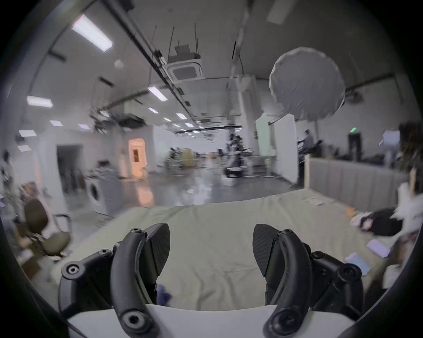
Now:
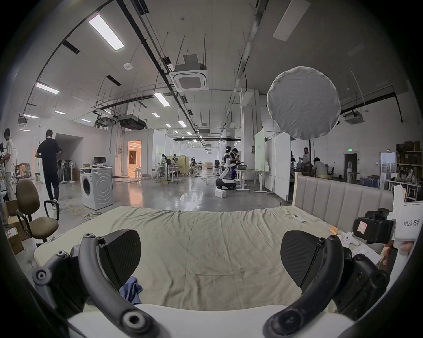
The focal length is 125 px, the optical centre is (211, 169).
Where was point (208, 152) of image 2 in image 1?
[211, 142]
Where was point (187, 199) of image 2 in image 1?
[195, 191]
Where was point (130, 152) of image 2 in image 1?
[132, 151]
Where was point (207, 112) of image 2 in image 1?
[205, 102]
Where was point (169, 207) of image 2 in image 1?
[179, 202]
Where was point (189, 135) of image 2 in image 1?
[189, 127]
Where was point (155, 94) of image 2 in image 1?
[150, 88]
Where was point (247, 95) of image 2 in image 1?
[244, 81]
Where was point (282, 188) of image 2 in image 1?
[291, 171]
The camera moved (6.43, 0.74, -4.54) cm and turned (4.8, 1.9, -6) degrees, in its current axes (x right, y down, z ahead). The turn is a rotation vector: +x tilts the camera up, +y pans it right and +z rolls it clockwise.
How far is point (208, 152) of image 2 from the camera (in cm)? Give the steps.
Match in image 1: (211, 142)
Lens distortion: small
Without the rotation = (211, 142) rotated by (-4.8, -1.9, 6) degrees = (209, 153)
Parallax in x = 209 - 208 = 1 px, too small to triangulate
Depth by eye: about 783.2 cm
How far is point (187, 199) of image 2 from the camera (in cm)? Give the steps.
Match in image 1: (195, 191)
Lens distortion: small
Without the rotation = (195, 191) rotated by (-4.8, -1.9, 6) degrees = (188, 200)
Parallax in x = 188 - 187 = 1 px, too small to triangulate
Depth by eye: about 320.3 cm
